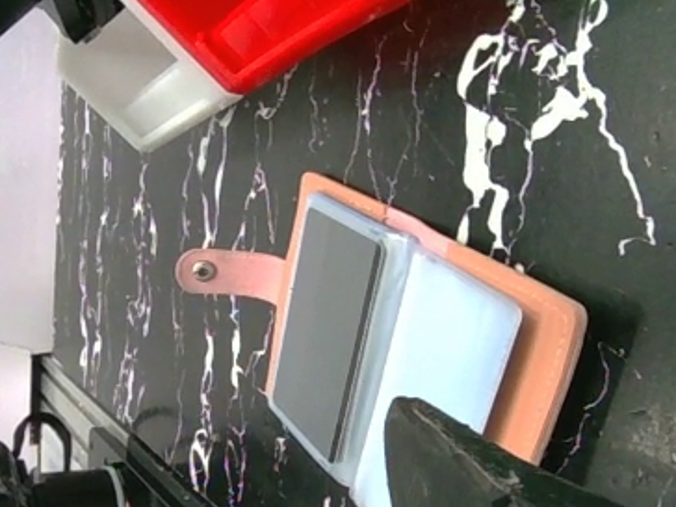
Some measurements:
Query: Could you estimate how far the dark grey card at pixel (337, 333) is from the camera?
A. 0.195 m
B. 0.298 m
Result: B
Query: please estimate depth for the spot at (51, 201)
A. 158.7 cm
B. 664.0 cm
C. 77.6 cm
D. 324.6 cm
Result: C
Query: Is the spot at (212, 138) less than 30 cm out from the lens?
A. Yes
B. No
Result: B
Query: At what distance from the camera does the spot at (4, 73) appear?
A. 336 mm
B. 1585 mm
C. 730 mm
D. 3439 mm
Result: C
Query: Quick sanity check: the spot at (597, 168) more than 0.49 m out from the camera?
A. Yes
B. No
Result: B
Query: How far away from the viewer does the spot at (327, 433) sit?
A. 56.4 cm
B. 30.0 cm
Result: B
